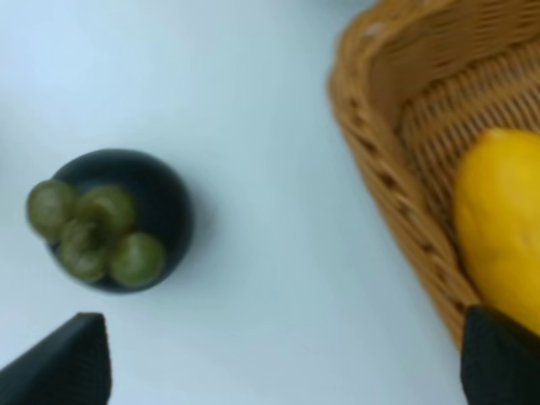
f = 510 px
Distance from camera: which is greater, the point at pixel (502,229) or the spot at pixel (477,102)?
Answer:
The spot at pixel (477,102)
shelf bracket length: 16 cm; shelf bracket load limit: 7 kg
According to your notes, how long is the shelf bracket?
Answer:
The shelf bracket is 16 cm long.
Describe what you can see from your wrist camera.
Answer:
A small dark bowl holding several round green objects sits on the left of a pale, whitish surface. On the right is a brown woven wicker container with a large yellow object inside. The dark tips of the gripper show at the bottom corners, and the image is rather blurry.
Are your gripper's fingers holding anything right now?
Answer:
No, they're empty.
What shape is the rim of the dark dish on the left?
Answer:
Its rim is round.
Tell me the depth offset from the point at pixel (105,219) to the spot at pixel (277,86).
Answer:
6.4 centimetres
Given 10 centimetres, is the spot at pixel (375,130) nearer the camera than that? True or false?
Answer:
False
